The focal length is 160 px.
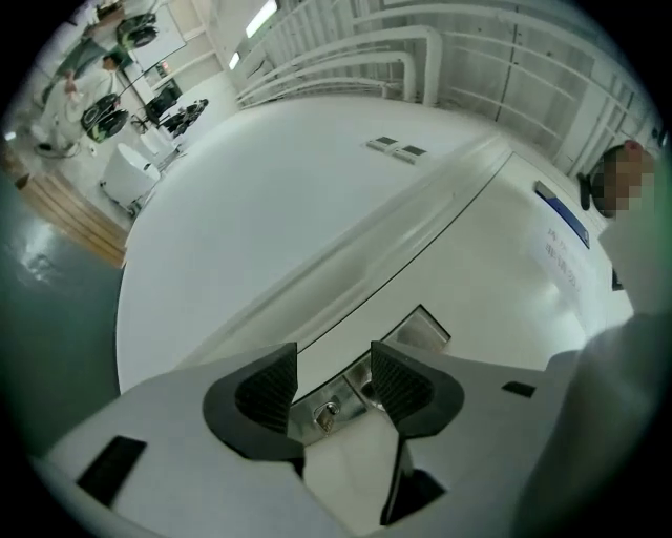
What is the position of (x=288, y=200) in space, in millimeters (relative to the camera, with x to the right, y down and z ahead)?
(-122, -174, 386)

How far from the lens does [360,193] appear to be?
0.344 metres

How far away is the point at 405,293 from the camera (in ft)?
0.781

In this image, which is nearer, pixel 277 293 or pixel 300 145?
pixel 277 293

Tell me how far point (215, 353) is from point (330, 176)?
0.486 metres

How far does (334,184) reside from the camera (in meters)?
0.379

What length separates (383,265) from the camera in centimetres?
25.7

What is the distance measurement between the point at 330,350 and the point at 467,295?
0.779ft

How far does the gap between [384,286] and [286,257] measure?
0.618ft

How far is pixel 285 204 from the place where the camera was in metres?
0.381

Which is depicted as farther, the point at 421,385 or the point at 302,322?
the point at 302,322

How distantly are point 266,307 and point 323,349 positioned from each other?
0.114 m

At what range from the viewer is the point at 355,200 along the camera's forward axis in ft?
1.104

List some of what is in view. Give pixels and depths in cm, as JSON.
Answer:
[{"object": "lock plate", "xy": [420, 329], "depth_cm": 20.4}, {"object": "door", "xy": [473, 285], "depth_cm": 21.9}, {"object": "key", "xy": [328, 413], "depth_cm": 17.4}]

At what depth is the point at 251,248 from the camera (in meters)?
0.334

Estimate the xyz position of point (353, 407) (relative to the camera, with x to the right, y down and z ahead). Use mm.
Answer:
(24, 191, 174)

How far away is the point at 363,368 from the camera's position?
19.5cm

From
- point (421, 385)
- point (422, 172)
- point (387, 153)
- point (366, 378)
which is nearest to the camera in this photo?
point (421, 385)
